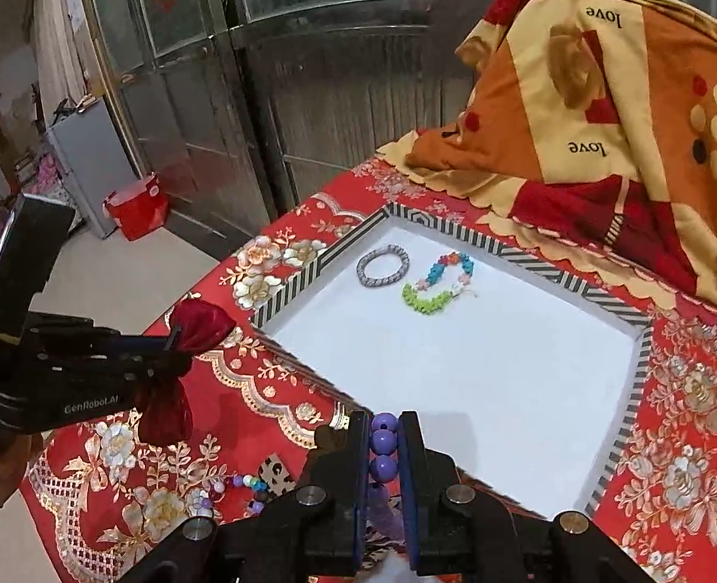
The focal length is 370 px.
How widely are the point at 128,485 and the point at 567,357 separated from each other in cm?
44.1

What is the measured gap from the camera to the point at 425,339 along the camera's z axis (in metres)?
0.337

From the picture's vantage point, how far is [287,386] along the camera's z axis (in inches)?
12.75

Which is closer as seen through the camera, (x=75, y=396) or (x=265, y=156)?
(x=75, y=396)

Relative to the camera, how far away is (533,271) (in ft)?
1.172

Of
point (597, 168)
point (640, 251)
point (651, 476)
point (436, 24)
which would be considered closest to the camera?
point (651, 476)

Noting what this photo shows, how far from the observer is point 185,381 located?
341mm

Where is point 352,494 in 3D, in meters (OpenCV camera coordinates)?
(-0.002, 0.048, 0.077)

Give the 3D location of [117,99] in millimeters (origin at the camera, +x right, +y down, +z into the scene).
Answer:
(-1674, -1383, 1884)

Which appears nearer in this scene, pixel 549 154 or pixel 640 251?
pixel 640 251

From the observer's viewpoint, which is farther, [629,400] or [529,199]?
[529,199]

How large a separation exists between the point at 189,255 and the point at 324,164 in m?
1.194

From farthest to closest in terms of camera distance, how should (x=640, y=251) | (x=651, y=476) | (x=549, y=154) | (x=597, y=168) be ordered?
(x=549, y=154), (x=597, y=168), (x=640, y=251), (x=651, y=476)

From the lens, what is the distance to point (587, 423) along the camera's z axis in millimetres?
253

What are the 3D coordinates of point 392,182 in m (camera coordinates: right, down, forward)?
(0.051, -0.171, 0.552)

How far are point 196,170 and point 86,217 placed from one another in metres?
1.431

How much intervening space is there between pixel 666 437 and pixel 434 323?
10.23 inches

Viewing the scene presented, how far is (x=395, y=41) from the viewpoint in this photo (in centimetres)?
68.7

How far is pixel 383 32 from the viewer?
0.685 m

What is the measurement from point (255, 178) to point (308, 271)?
42.12 inches

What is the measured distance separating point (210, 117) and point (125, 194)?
134.2 cm

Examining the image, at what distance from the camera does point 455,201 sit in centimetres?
49.3

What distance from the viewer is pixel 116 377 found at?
0.523 ft
